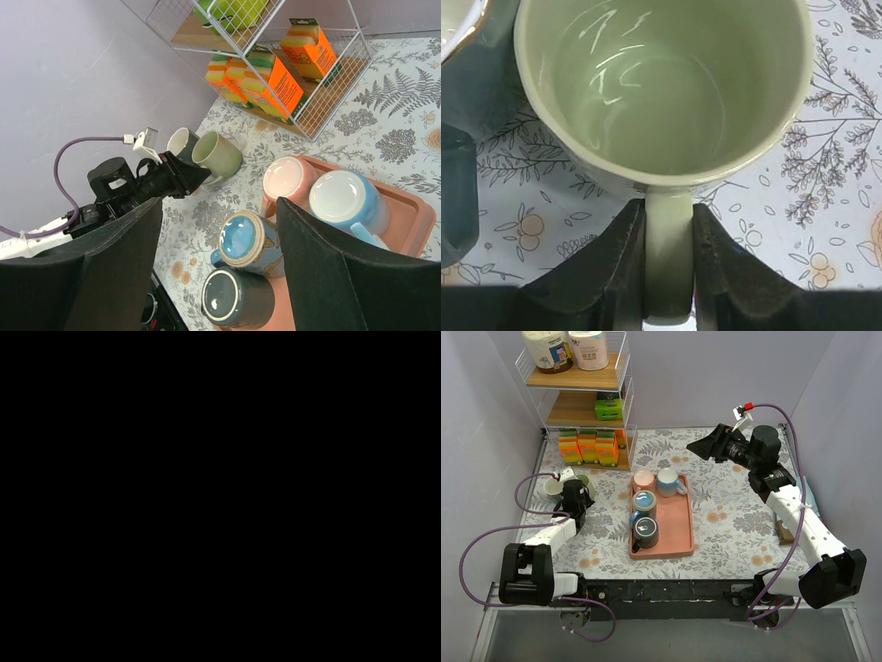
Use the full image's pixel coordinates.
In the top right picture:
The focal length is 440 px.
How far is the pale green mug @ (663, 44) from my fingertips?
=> 7.0 centimeters.
